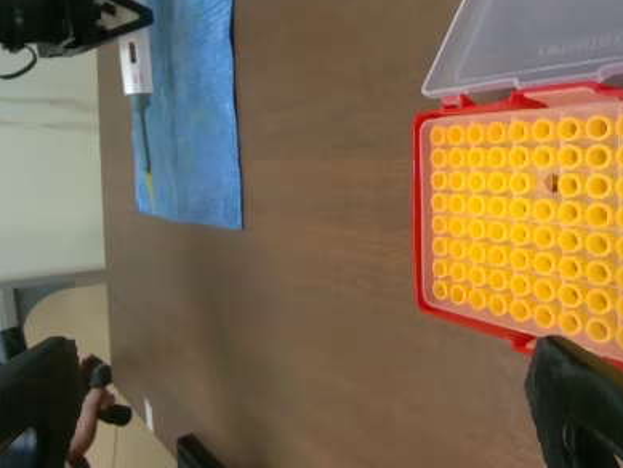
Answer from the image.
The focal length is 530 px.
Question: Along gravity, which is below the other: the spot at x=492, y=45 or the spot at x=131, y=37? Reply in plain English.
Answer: The spot at x=492, y=45 is lower.

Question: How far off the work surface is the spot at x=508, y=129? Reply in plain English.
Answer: Its height is 57 millimeters.

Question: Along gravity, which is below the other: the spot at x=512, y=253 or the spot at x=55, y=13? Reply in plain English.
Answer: It's the spot at x=512, y=253.

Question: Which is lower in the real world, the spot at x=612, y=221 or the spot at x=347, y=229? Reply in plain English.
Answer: The spot at x=347, y=229 is lower.

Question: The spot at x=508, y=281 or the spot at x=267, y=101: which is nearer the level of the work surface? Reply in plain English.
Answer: The spot at x=267, y=101 is lower.

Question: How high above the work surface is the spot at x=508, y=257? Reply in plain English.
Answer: It's 58 millimeters up.

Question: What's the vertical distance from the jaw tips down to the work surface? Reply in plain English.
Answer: The drop is 168 millimeters.

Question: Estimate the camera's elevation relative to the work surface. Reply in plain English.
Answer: It's 223 millimeters up.

